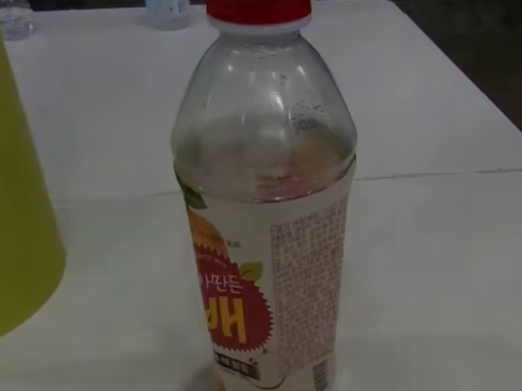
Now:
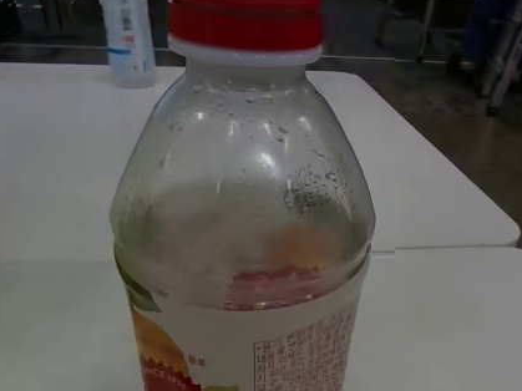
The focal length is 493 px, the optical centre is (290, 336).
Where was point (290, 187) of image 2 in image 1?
[290, 116]
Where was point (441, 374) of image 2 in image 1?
[446, 282]
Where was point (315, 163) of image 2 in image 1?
[307, 99]
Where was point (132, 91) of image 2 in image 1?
[170, 33]
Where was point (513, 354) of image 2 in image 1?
[514, 265]
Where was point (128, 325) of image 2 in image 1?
[179, 246]
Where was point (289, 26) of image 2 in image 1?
[284, 6]
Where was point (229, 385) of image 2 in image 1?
[256, 261]
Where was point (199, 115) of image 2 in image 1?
[229, 68]
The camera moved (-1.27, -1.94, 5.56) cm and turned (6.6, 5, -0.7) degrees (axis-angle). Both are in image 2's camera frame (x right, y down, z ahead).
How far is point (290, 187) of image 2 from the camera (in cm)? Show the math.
In image 1: (290, 116)
Lens distortion: small
Corrected for the turn = (290, 116) rotated by (-6.6, -5, 0.7) degrees = (250, 180)
Shift in x = 250 − 290 = -40 px
Pixels from centre = 250 − 290 = -40 px
Depth = (focal length × move right − pixels from centre × move ahead) ÷ shift = (493 × (-1.27) − (-40) × 5.56) ÷ (-40) = (-626.11 − (-222.4)) ÷ (-40) = -403.71 ÷ (-40) = 10.1 cm
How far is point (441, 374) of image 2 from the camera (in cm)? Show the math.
In image 1: (446, 282)
Lens distortion: small
Corrected for the turn = (446, 282) rotated by (-6.6, -5, 0.7) degrees = (399, 341)
Shift in x = 399 − 441 = -42 px
Pixels from centre = 399 − 290 = 109 px
Depth = (focal length × move right − pixels from centre × move ahead) ÷ shift = (493 × (-1.27) − 109 × 5.56) ÷ (-42) = (-626.11 − 606.04) ÷ (-42) = -1232.15 ÷ (-42) = 29.3 cm
